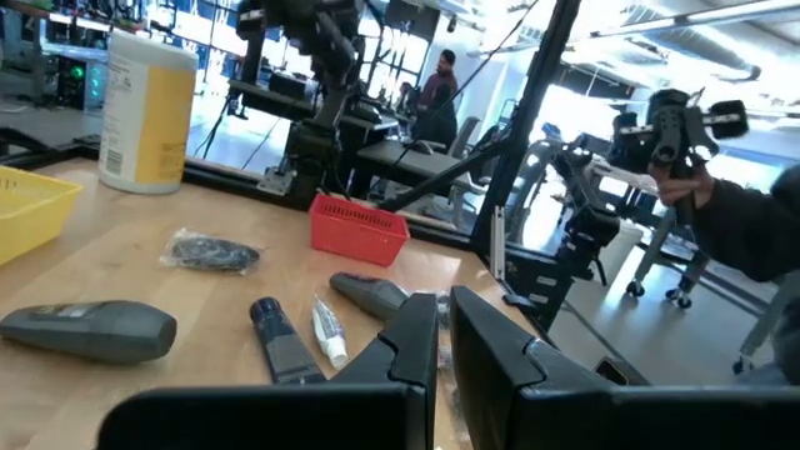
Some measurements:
**If the wrist camera were remounted upside down, on which side of the gripper would the small white tube near x=329, y=331 show up in its photos, left or right?**
right

**Is the strip of image to the left of the yellow bin near x=34, y=223 wider than the strip to its right?**
no

**If this picture were projected onto a screen, which side would the yellow bin near x=34, y=223 be on for the audience in front: left or right?**
left

